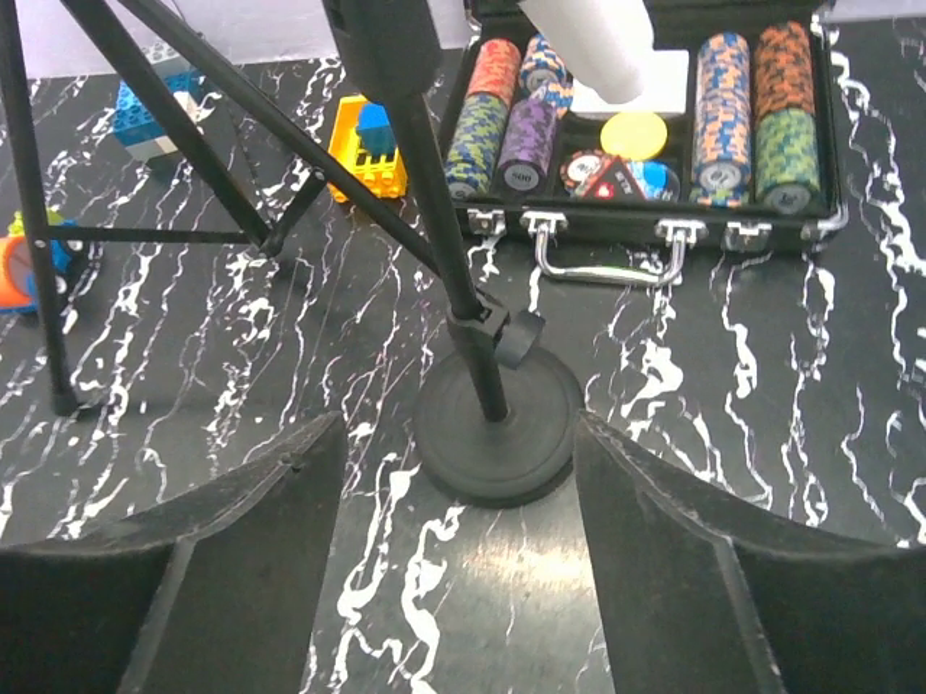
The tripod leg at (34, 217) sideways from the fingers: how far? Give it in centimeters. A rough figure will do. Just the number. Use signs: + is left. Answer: 26
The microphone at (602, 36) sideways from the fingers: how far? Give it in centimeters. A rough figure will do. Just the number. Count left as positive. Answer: -5
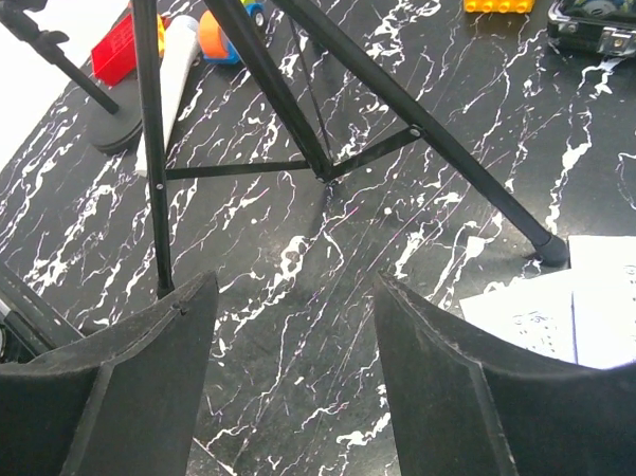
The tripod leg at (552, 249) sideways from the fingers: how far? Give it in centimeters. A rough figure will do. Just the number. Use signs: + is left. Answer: -18
